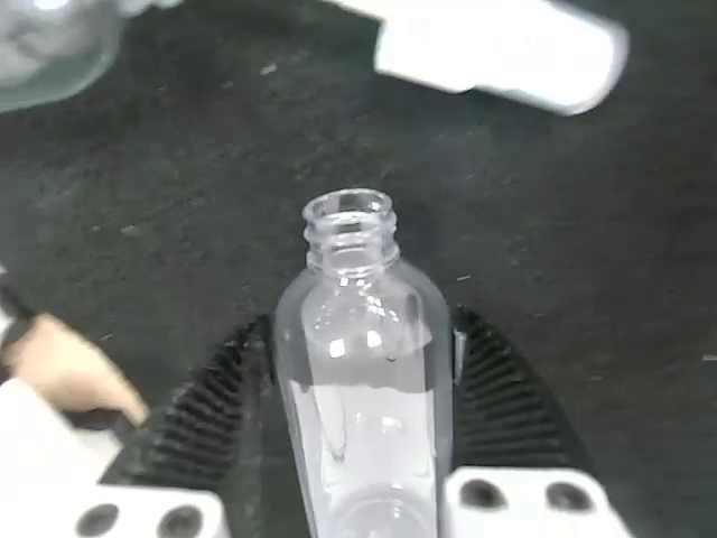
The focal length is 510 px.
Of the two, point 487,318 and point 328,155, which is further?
point 487,318

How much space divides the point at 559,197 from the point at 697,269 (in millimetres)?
45

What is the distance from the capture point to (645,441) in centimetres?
16.2

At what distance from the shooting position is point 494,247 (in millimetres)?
131

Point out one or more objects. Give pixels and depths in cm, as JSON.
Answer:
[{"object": "uncapped bottle", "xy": [364, 387], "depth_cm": 11.7}]

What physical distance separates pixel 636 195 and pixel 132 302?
131 millimetres

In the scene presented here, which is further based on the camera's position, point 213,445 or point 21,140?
point 21,140

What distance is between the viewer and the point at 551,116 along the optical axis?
116 millimetres

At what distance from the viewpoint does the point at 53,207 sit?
0.408ft

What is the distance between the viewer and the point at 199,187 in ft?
0.40

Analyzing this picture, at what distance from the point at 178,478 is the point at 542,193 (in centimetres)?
10.0

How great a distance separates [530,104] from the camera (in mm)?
115

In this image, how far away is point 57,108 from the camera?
114mm

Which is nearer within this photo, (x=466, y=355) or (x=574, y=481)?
(x=574, y=481)

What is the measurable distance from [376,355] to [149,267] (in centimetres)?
6.4

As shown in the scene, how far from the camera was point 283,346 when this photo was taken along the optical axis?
11.9cm

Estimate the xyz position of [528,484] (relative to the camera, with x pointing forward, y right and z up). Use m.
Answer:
(0.079, 0.027, -0.034)

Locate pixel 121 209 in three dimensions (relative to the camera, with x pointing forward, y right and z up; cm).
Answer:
(12.5, -5.6, 1.3)
